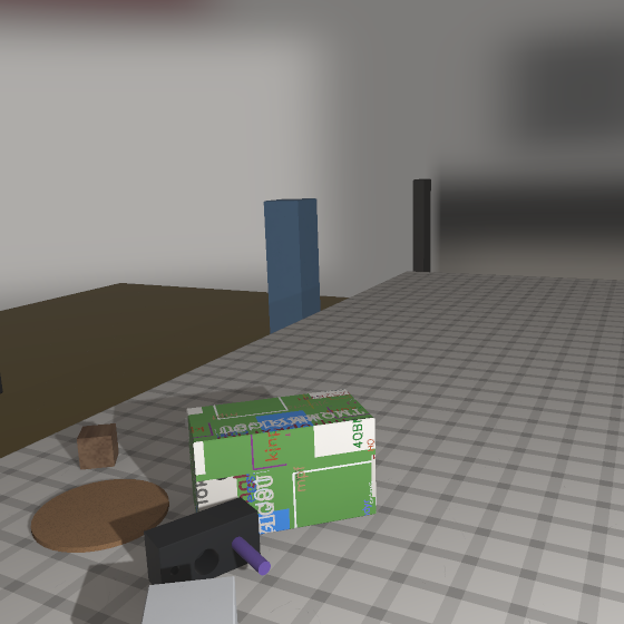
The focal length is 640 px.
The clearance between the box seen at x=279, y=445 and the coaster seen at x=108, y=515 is 0.019 metres.
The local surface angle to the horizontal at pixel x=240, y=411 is 0°.
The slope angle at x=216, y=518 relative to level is 0°.
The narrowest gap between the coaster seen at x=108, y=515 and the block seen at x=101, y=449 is 0.035 metres.
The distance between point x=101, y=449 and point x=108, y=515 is 0.099 metres.
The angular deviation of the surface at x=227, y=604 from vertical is 87°.
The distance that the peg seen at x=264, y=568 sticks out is 0.035 metres.
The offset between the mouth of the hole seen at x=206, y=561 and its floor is 0.019 metres.
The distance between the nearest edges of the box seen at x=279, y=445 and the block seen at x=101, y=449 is 0.107 metres.
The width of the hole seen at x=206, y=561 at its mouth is 0.018 metres.
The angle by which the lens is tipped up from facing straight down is 78°.
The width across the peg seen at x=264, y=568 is 0.009 metres.
